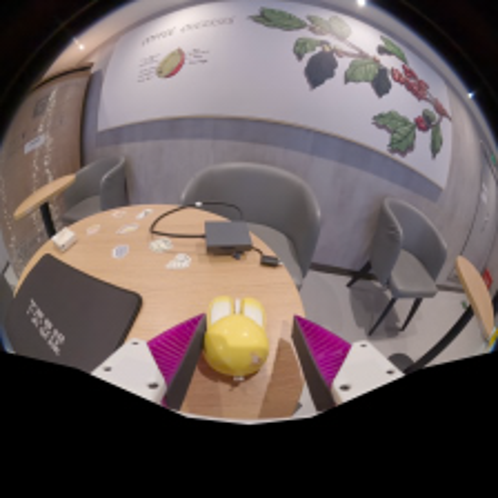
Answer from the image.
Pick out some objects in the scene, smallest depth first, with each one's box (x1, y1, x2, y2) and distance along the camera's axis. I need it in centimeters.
- white sticker: [111, 245, 129, 258]; 27.8 cm
- white sticker: [167, 253, 191, 269]; 28.4 cm
- black hub with cable: [149, 202, 282, 267]; 29.6 cm
- white sticker: [149, 238, 173, 253]; 30.8 cm
- gray chair: [182, 162, 320, 289]; 101.7 cm

